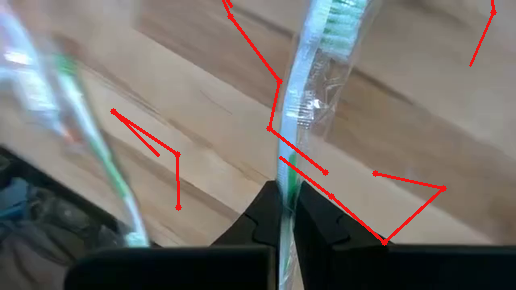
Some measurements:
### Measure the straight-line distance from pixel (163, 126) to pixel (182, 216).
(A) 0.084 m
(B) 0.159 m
A

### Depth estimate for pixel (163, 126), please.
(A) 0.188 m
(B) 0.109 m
A

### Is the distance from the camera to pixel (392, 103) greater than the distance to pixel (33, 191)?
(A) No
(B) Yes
A

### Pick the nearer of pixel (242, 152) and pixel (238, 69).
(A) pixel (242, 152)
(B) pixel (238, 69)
B

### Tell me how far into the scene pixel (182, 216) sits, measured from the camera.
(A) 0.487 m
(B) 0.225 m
B

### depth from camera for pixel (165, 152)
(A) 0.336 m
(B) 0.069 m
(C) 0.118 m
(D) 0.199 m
D

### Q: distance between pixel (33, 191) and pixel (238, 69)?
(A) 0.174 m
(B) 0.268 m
B

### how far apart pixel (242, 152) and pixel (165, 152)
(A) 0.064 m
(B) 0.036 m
A

